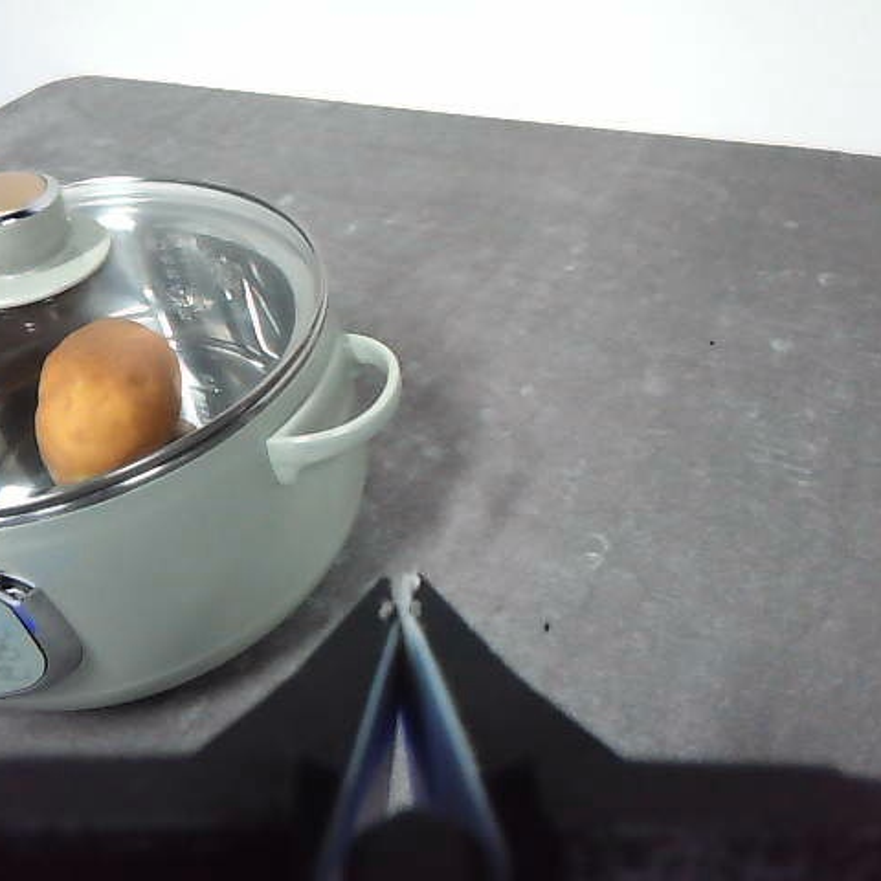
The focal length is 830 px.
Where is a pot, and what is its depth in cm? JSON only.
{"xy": [151, 533], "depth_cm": 29.5}
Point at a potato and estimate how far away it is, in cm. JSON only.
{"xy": [109, 397], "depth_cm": 36.6}
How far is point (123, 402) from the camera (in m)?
0.369
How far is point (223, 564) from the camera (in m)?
0.322
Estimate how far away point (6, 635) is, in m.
0.298
